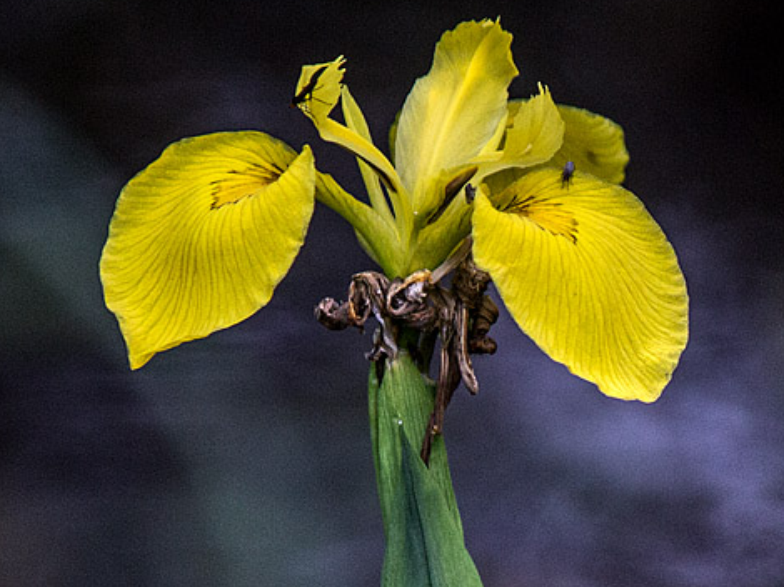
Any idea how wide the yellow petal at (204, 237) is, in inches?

1 in

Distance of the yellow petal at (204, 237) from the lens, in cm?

Depth: 23 cm.

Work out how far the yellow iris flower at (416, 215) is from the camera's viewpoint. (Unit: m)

Close to 0.25 m.

